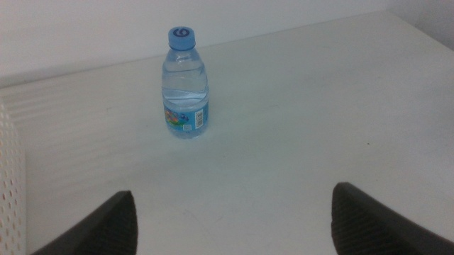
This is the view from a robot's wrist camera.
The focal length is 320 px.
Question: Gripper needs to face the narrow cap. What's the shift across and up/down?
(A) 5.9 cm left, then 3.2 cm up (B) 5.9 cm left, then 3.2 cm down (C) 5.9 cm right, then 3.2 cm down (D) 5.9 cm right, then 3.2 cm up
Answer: (A) 5.9 cm left, then 3.2 cm up

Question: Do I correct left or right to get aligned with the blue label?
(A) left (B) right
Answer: (A) left

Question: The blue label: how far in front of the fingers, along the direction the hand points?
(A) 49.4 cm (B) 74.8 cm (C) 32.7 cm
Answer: (C) 32.7 cm

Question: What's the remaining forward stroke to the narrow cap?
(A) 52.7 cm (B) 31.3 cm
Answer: (B) 31.3 cm

